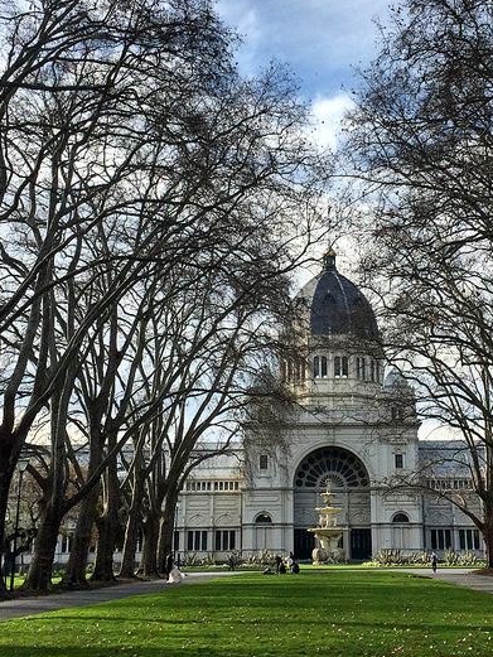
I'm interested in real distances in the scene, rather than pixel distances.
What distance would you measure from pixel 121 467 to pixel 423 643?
43893mm

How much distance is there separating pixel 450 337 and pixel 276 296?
8.15 metres

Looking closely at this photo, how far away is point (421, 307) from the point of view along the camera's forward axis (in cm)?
3290

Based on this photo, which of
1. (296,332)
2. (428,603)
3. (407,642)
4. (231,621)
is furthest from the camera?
(296,332)

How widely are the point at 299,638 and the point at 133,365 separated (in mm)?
20713

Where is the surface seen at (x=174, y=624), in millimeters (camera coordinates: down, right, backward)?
(5341, -1285, -19799)

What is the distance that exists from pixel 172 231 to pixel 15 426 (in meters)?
7.54

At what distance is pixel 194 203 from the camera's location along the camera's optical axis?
26.3 metres

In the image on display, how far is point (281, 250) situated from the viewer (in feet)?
104

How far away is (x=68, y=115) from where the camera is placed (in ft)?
62.6

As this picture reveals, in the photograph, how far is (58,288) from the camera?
3584cm

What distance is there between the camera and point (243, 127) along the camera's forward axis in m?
26.1

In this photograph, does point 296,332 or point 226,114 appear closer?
point 226,114

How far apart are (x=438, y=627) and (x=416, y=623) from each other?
96 centimetres

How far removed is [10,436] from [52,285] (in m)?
4.96

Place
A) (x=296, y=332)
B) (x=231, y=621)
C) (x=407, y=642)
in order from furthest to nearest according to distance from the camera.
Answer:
(x=296, y=332) → (x=231, y=621) → (x=407, y=642)

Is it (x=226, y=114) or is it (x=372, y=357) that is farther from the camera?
(x=372, y=357)

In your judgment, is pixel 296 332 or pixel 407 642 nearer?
pixel 407 642

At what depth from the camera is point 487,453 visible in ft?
165

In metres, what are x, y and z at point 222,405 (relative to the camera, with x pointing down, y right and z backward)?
(3.07, -0.95, -43.37)

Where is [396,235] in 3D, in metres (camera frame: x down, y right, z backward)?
(-2.41, 3.87, -27.15)

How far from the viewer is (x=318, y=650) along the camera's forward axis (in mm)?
14782

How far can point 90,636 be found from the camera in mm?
17423
